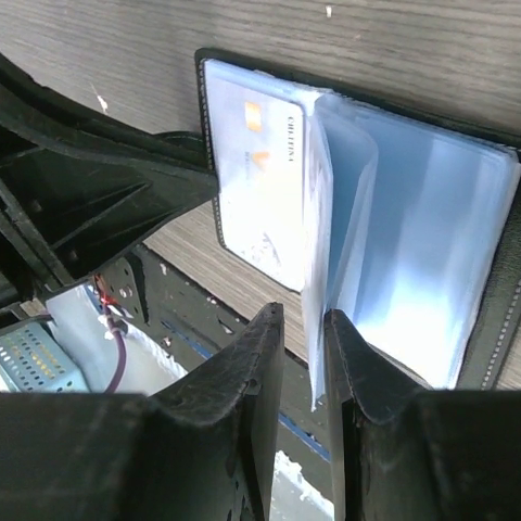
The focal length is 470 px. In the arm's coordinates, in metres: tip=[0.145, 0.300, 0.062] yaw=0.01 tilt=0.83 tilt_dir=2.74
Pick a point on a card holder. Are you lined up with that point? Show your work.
Card holder: at (435, 254)
Where the gripper would land if lowered vertically: (378, 267)
Gap right in the picture ≈ 0.021 m
Gap up in the picture ≈ 0.015 m
Picture right, in the arm's axes = (cos(yaw), sin(yaw)) = (cos(0.01), sin(0.01)) = (1.000, 0.010)
Picture up, in the arm's axes = (-sin(yaw), cos(yaw)) = (-0.010, 1.000)
Move = gap right × picture right + gap up × picture up = 0.021 × (1.000, 0.010) + 0.015 × (-0.010, 1.000) = (0.021, 0.015) m
Target = tip + move = (0.145, 0.300) + (0.021, 0.015) = (0.166, 0.315) m
Distance to move = √(0.021² + 0.015²) = 0.026 m
Lined up (within 0.02 m)? 0.026 ≥ 0.02, so no
